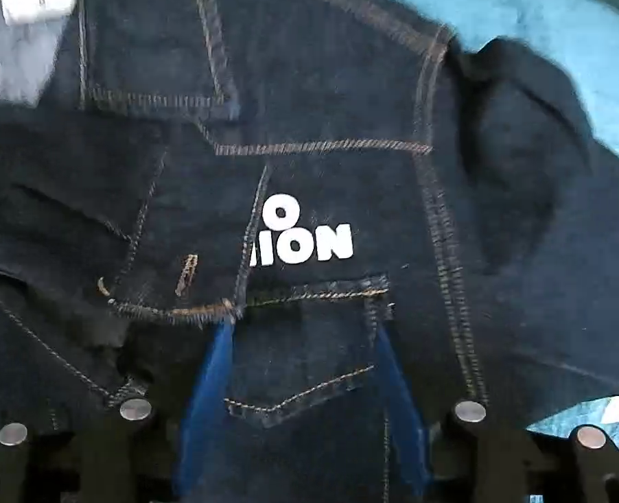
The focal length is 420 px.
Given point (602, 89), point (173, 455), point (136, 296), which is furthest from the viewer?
point (602, 89)

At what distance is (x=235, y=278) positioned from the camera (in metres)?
0.167

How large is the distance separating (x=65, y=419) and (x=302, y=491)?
0.349 ft

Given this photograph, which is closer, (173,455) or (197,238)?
(173,455)

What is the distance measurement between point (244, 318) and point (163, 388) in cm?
8.1

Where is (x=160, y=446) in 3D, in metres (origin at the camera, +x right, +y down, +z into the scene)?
(-0.029, 0.038, 0.072)

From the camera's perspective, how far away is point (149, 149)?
169 mm

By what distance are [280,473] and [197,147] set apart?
14.6cm

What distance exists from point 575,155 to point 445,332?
126mm

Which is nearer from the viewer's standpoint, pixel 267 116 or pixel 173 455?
pixel 173 455

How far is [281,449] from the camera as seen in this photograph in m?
0.167

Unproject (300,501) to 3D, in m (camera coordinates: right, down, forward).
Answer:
(-0.003, 0.113, 0.167)

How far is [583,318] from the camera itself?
0.664ft

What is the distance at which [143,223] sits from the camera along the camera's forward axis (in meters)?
0.164

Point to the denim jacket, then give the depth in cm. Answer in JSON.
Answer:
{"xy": [316, 112], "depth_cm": 18.0}

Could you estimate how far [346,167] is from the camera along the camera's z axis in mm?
183

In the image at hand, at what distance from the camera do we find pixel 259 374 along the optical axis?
167mm

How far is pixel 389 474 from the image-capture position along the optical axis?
17.6 centimetres
